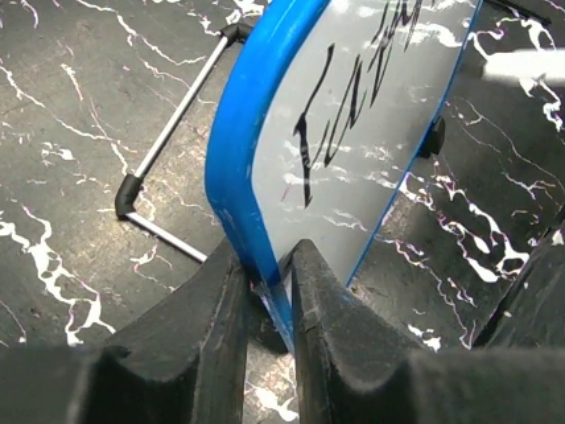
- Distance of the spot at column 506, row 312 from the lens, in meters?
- 0.408 meters
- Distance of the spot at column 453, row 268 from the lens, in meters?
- 0.402 meters
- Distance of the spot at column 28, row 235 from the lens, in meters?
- 0.338 meters
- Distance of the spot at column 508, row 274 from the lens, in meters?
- 0.412 meters
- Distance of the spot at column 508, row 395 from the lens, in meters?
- 0.033 meters
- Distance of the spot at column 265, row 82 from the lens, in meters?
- 0.073 meters
